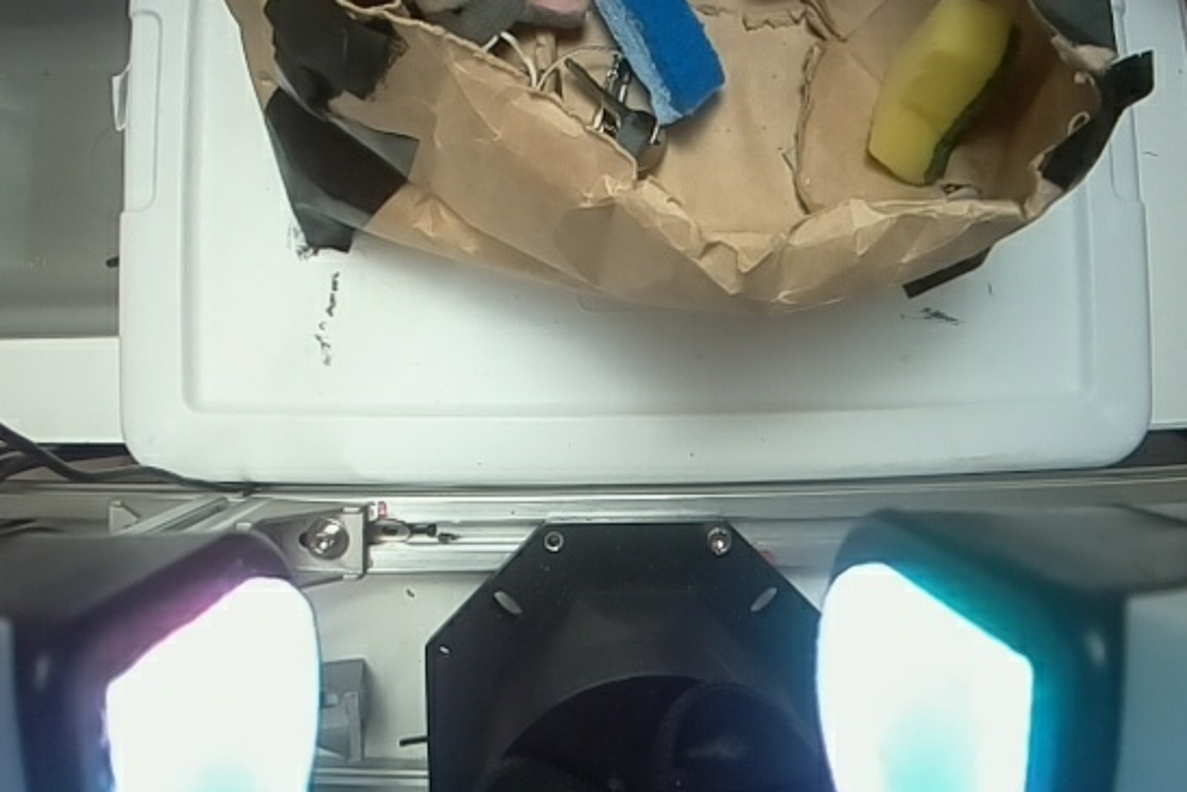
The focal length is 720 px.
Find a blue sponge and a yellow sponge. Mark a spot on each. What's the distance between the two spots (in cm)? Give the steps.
Blue sponge: pixel (654, 22), depth ≈ 26.1 cm
Yellow sponge: pixel (940, 85), depth ≈ 24.0 cm
Gap across the image ≈ 10.0 cm
Depth gap = 26.1 − 24.0 = 2.1 cm
Distance = √(gap across the image² + depth gap²) = √(10.0² + 2.1²) = 10.2 cm
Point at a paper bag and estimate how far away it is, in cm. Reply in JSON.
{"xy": [595, 237], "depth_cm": 17.3}
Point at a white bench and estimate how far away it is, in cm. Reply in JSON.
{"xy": [641, 380], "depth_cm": 27.9}
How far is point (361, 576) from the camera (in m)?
0.27
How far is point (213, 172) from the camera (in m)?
0.28
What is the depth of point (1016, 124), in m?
0.23
